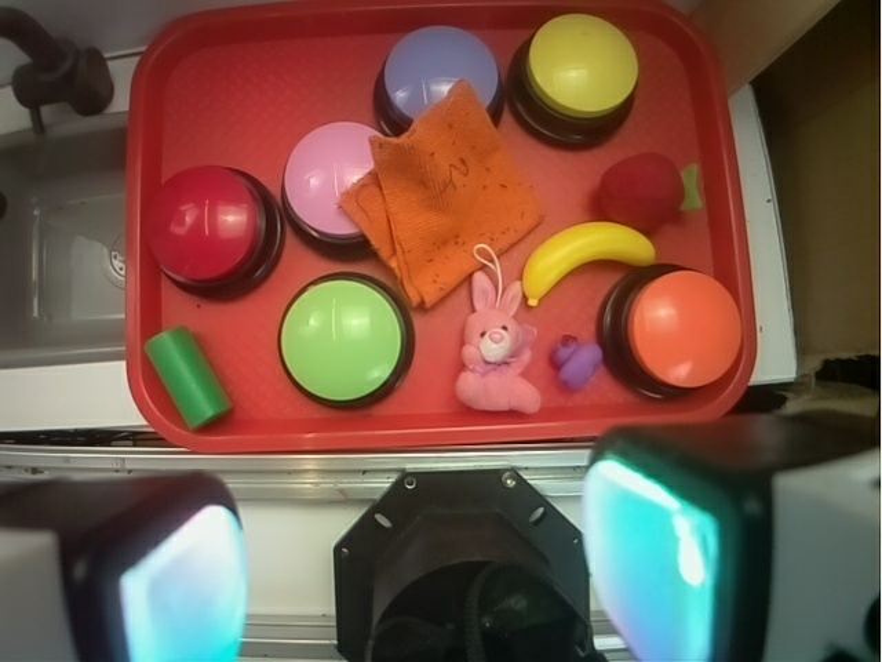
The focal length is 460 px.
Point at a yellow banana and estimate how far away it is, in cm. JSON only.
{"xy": [587, 254], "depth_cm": 28.5}
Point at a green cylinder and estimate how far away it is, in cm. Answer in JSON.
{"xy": [186, 375], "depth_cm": 27.2}
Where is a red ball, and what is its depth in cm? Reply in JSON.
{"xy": [641, 189], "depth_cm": 27.3}
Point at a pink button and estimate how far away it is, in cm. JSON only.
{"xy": [331, 173], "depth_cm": 27.1}
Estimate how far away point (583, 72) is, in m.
0.28
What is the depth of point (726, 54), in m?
0.30
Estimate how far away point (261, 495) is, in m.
0.29
